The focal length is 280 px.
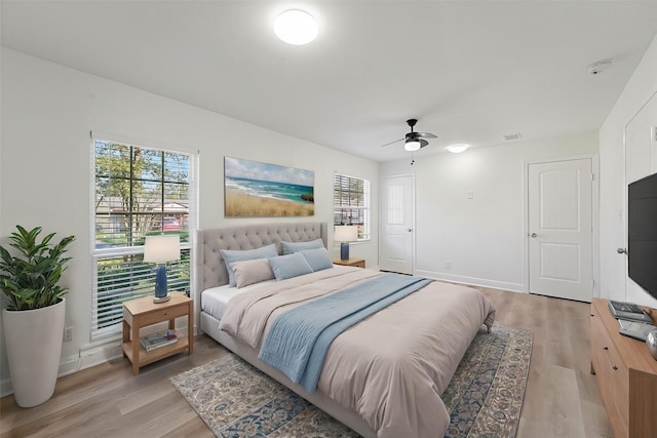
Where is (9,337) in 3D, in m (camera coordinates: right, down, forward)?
(-2.14, 0.80, 1.85)

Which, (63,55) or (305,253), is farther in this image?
(305,253)

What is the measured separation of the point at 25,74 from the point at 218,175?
1.63 meters

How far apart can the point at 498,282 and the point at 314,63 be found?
455 centimetres

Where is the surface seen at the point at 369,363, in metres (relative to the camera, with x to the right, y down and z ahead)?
(0.22, 0.80, 1.52)

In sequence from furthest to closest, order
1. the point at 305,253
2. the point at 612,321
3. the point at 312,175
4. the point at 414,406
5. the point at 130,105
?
the point at 312,175 > the point at 305,253 > the point at 130,105 > the point at 612,321 > the point at 414,406

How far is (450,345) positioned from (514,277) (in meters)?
3.47

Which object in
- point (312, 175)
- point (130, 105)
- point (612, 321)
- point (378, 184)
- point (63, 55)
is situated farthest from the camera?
point (378, 184)

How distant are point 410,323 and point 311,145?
3338 mm

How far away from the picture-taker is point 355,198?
224 inches

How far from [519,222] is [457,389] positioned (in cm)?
345

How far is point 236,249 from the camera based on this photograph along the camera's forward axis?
3.33m

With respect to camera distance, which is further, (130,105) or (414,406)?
(130,105)

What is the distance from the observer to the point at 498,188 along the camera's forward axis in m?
4.66

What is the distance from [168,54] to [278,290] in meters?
2.11

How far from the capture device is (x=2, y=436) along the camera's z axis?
63.8 inches

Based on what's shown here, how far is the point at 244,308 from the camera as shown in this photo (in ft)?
7.68

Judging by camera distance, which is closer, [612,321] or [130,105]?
[612,321]

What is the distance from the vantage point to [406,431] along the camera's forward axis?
133 cm

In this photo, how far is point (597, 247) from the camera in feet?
12.7

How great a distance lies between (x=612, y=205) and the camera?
308cm

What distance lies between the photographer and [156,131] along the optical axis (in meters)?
2.75

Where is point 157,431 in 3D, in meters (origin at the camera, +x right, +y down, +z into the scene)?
(-1.03, 1.29, 1.67)
